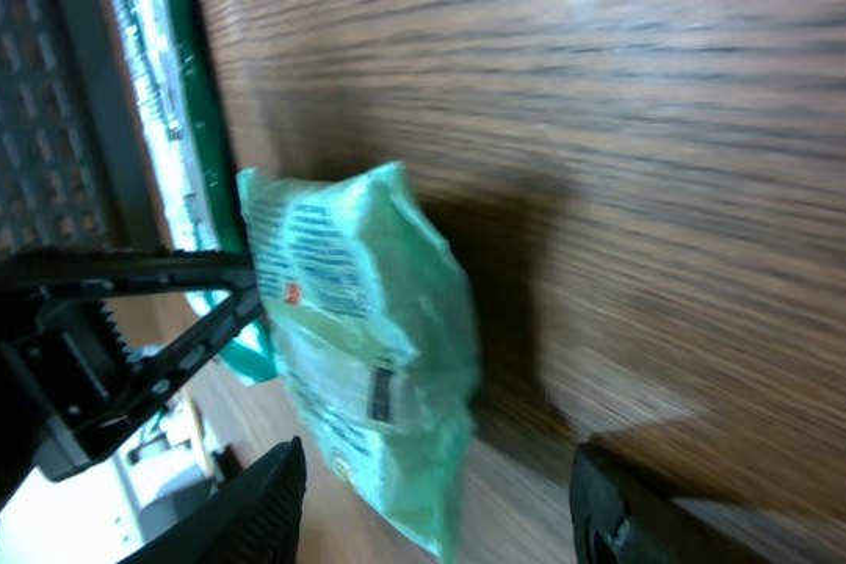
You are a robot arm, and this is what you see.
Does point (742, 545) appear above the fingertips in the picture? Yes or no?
No
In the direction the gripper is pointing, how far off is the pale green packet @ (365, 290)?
About 1.5 cm
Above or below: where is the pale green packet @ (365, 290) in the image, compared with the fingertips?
Above
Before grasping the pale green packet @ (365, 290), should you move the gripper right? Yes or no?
No
